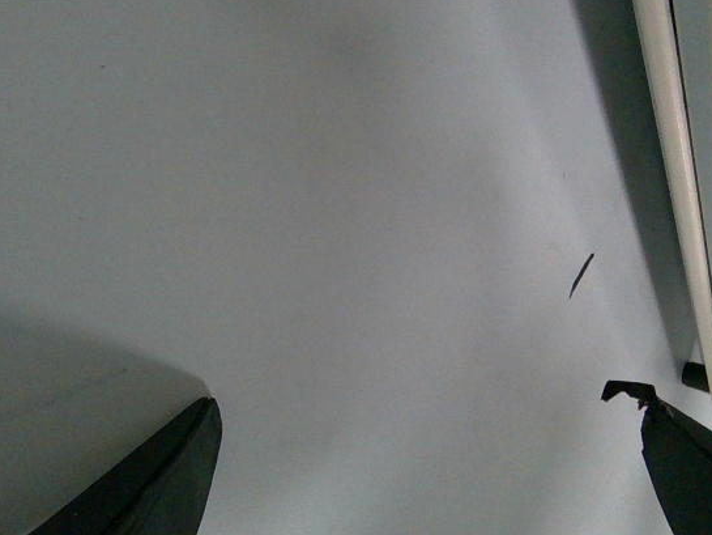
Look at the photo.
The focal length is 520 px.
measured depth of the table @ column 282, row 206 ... 4.0 inches
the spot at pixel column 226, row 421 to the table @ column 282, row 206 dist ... 1.7 inches
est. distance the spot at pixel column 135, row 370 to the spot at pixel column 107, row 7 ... 2.2 inches
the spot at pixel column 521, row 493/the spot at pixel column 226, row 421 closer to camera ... The spot at pixel column 226, row 421
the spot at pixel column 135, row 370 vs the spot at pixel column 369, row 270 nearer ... The spot at pixel column 135, row 370
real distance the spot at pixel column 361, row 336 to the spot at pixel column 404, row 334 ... 0.6 inches
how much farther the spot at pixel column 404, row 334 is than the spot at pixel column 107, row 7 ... 2.1 inches
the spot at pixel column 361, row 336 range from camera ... 4.7 inches
